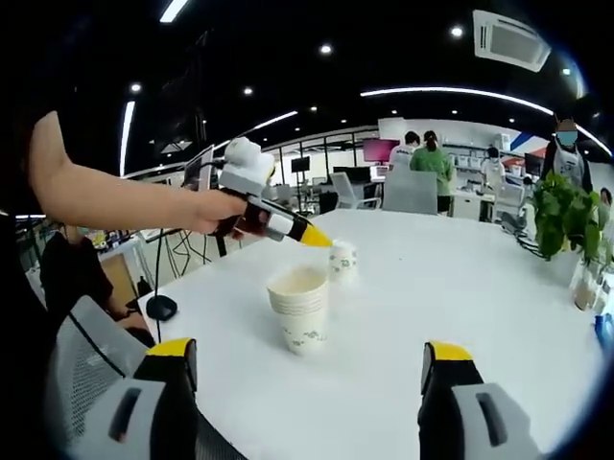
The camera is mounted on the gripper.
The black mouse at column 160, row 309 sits 340mm from the camera.
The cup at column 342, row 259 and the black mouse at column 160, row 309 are 411mm apart.
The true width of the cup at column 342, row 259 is 57mm.
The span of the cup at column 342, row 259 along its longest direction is 86mm.
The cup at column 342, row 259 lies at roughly 411mm from the camera.
